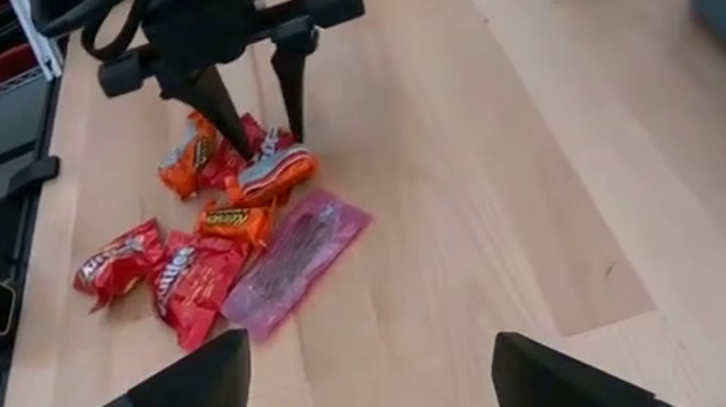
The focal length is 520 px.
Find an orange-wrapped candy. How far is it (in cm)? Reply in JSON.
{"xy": [239, 223], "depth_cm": 35.6}
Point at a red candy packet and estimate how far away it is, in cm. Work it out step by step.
Position in the image: (125, 260)
Edge pixels: (86, 292), (159, 237)
Apparent size = √((159 - 86)² + (292 - 237)²) = 91 px
Real size ≈ 6.5 cm
Depth = focal length × real size / apparent size = 520 × 6.5 / 91 = 37.1 cm
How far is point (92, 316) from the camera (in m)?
0.385
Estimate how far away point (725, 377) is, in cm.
23.6
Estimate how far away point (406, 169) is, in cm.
35.6
